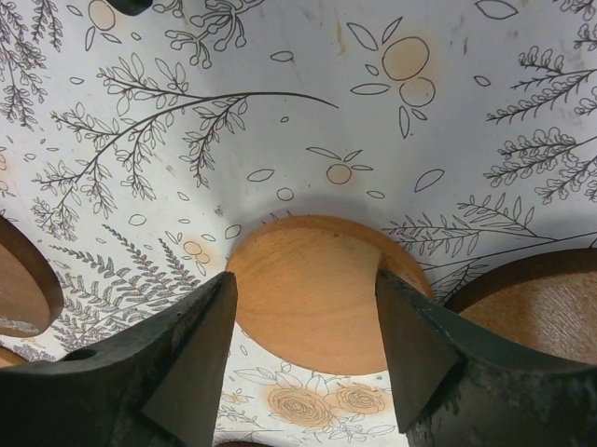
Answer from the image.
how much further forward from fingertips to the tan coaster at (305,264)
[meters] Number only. 0.009
